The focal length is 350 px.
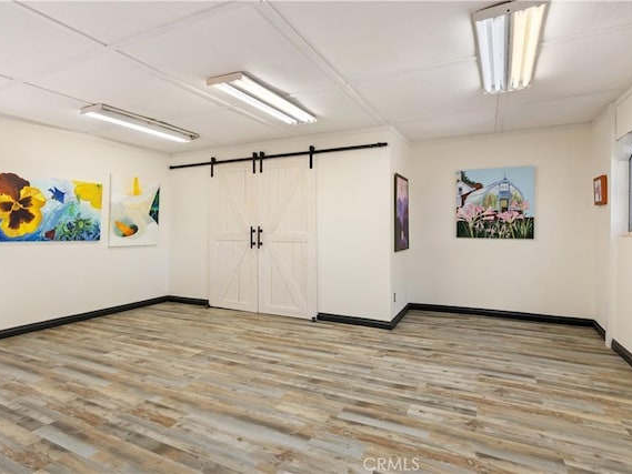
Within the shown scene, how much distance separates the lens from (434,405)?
2528 mm

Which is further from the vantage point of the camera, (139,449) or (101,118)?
(101,118)

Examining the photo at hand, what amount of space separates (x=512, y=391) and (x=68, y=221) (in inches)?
218

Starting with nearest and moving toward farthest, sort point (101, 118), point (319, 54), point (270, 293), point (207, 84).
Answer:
1. point (319, 54)
2. point (207, 84)
3. point (101, 118)
4. point (270, 293)

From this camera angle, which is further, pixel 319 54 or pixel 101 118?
pixel 101 118

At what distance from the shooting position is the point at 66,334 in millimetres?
4368

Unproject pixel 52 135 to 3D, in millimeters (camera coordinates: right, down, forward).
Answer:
(-3437, -1322, 4667)

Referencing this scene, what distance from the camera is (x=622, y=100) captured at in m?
3.38

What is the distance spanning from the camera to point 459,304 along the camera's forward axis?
17.1ft

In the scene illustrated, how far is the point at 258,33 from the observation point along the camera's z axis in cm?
237

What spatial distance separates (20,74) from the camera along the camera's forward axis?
306 cm

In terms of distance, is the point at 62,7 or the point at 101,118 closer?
the point at 62,7

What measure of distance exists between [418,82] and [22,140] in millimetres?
4679

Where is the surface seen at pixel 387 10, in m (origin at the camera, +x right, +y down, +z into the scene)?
(0.43, -1.38, 2.11)

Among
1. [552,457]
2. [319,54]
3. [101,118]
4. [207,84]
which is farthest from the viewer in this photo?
[101,118]

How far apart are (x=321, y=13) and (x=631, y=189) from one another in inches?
141

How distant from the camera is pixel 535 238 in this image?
15.6 feet

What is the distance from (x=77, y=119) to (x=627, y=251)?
6.20 meters

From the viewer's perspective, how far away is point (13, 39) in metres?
2.47

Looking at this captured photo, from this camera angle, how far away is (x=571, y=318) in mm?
4564

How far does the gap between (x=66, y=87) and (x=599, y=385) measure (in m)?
5.32

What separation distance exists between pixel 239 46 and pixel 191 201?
13.2 ft

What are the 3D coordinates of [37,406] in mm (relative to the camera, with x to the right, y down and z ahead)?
(-2032, 1240, 2608)
